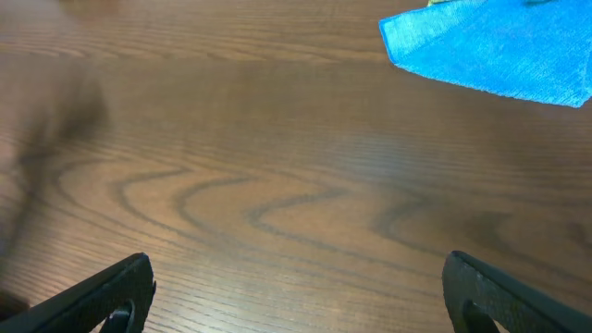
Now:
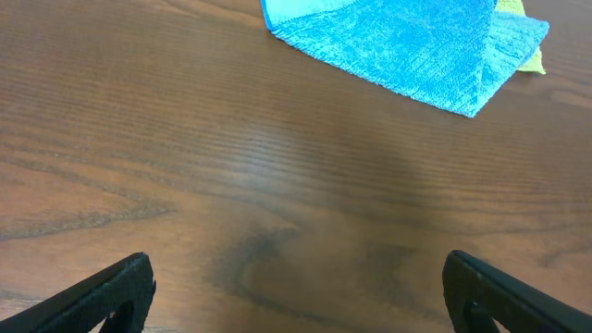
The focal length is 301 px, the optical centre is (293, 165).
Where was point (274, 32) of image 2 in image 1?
[396, 64]
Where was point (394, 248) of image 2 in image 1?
[495, 214]
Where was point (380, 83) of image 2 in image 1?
[485, 90]
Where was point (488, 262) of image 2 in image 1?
[583, 225]
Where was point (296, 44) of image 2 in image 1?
[413, 71]
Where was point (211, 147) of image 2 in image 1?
[362, 153]
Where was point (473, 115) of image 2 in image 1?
[578, 105]
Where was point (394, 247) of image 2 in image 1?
[495, 213]
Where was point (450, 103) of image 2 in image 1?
[553, 98]
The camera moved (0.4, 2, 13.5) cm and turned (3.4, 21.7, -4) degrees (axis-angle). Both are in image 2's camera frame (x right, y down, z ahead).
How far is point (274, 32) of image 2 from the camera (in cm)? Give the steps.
Same point in image 1: (396, 64)
Lens distortion: small
Without the rotation = (396, 64) rotated by (-3.4, -21.7, 4) degrees = (283, 92)
Parallax in y = 92 - 32 = 60 px
Pixels from centre = 92 - 165 = -73 px
Depth = (focal length × move down - pixels from centre × move ahead) / parallax = (301 × 2 - (-73) × 13.5) / 60 = (602 - (-985.5)) / 60 = 1587.5 / 60 = 26.5 cm
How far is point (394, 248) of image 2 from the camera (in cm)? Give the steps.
Same point in image 1: (495, 214)
Lens distortion: small
Without the rotation = (495, 214) rotated by (-3.4, -21.7, 4) degrees = (356, 232)
Parallax in x = 356 - 394 = -38 px
Pixels from centre = 356 - 293 = 63 px
Depth = (focal length × move right - pixels from centre × move ahead) / parallax = (301 × 0.4 - 63 × 13.5) / (-38) = (120.4 - 850.5) / (-38) = -730.1 / (-38) = 19.2 cm
